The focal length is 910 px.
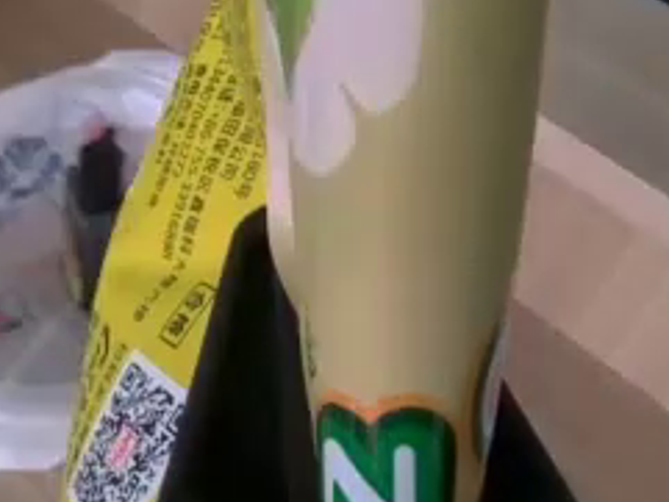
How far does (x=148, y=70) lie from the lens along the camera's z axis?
59.1 cm

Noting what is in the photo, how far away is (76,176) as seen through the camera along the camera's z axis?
0.644 m

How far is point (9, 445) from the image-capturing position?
0.530 m

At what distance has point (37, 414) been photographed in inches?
20.95

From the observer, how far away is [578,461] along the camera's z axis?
652 millimetres

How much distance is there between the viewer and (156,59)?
59.9 cm

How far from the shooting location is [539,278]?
2.276 feet
